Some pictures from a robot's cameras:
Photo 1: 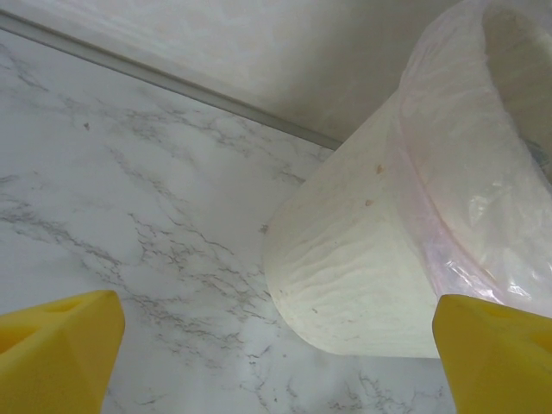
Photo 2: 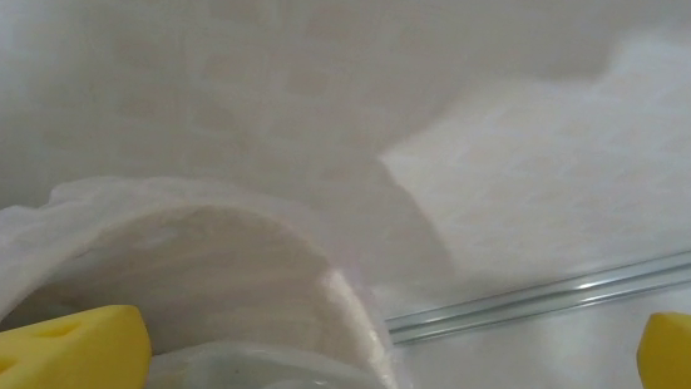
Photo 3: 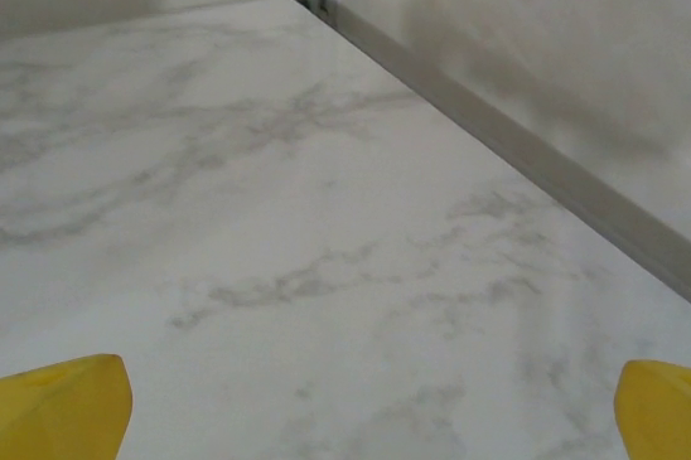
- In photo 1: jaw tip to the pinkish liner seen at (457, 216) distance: 127 millimetres
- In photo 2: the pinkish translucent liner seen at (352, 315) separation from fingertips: 185 millimetres
